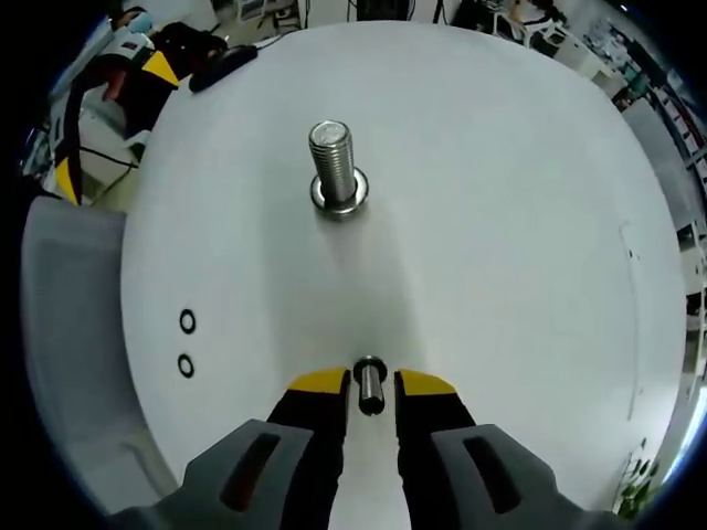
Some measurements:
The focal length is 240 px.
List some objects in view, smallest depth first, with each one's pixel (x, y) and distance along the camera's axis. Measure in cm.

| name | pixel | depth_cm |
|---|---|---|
| large silver bolt | [338, 189] | 12.1 |
| metal washer | [376, 362] | 13.1 |
| metal washer | [352, 204] | 13.5 |

